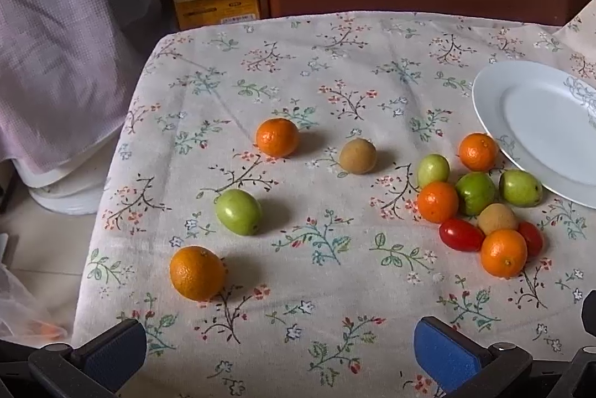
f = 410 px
To bring the green fruit near (238,212) over to the empty white plate near (563,134), does the robot need to move it down or up in the image?
=> up
As the image shows it, is the empty white plate near (563,134) left or right of the brown fruit near (358,156)?
=> right
To reach the empty white plate near (563,134), which way would the green fruit near (238,212) need to slide across the image, right or left?
=> right
From this view, does the green fruit near (238,212) appear wider than 2cm? True or false?
=> true
